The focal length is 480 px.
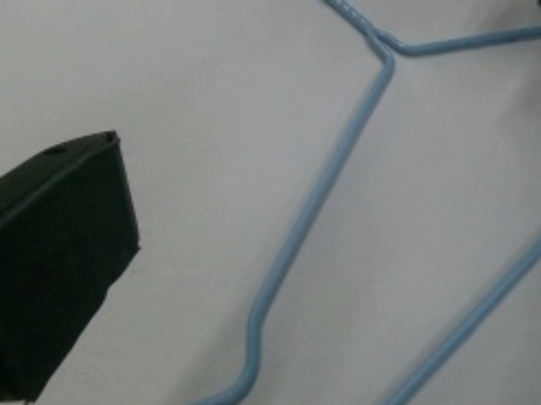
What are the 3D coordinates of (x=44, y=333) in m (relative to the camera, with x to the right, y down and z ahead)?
(-0.032, 0.019, 0.073)

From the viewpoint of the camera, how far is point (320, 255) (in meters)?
0.167

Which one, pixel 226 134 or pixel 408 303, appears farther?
pixel 226 134

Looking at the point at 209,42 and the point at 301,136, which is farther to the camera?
the point at 209,42

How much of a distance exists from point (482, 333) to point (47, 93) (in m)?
0.185

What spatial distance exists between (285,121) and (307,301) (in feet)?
0.242

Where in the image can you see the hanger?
(314,204)

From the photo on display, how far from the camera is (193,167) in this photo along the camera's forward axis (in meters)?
0.182

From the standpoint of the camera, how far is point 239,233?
0.558 ft

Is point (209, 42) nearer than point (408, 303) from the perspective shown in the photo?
No

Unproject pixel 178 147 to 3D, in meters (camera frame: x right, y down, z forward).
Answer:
(-0.034, -0.021, 0.185)

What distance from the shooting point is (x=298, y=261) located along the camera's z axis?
6.53 inches

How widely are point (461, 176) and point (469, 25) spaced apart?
0.292 feet

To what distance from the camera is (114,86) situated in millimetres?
198

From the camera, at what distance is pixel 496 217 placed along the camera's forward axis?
175 mm

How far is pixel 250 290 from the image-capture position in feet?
0.528

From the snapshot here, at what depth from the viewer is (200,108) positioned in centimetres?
19.4

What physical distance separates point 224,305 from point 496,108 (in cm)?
14.3
